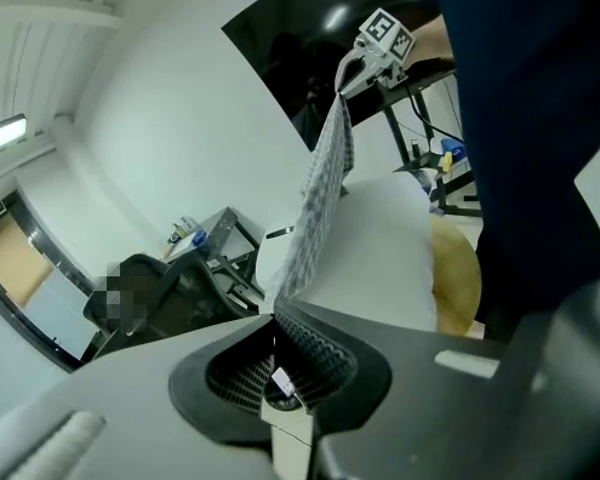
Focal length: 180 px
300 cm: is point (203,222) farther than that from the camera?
no

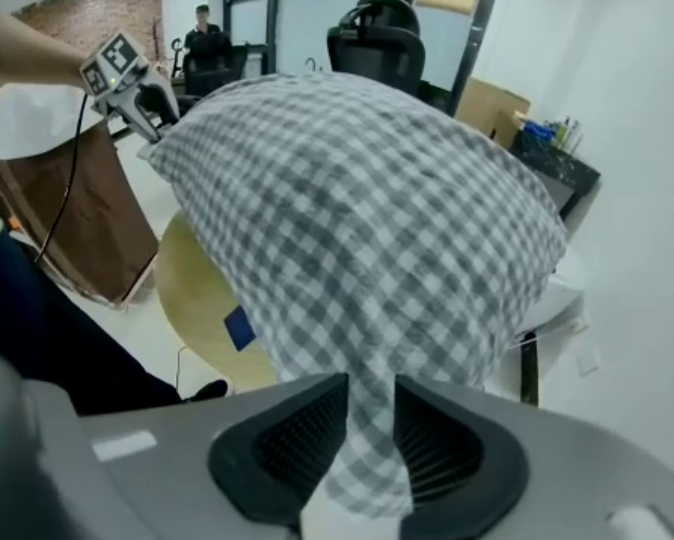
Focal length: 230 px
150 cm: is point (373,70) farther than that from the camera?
no

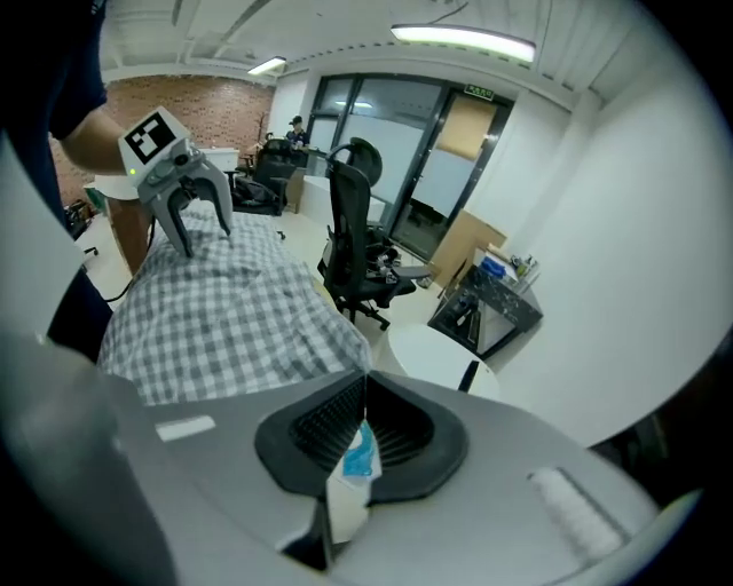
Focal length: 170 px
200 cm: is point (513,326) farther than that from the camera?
no

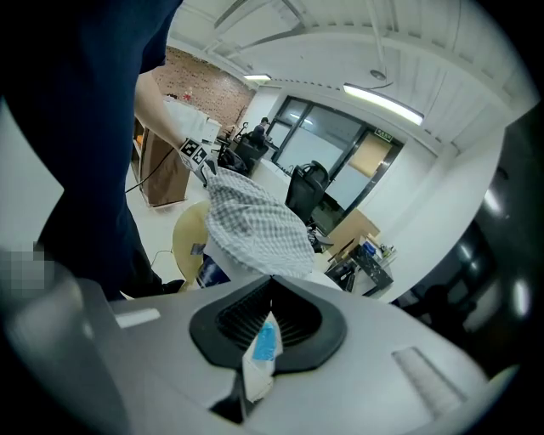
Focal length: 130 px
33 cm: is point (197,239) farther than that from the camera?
yes

